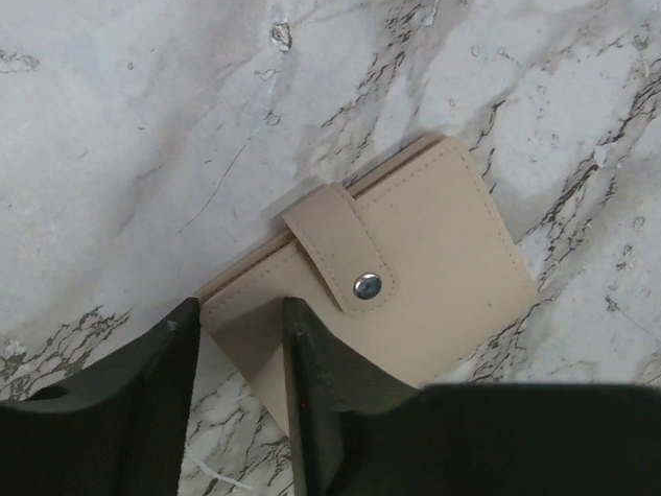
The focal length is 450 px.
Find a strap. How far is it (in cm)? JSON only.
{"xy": [325, 221], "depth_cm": 14.3}
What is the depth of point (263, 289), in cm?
15.1
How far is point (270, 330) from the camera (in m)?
0.155
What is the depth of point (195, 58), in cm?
13.7
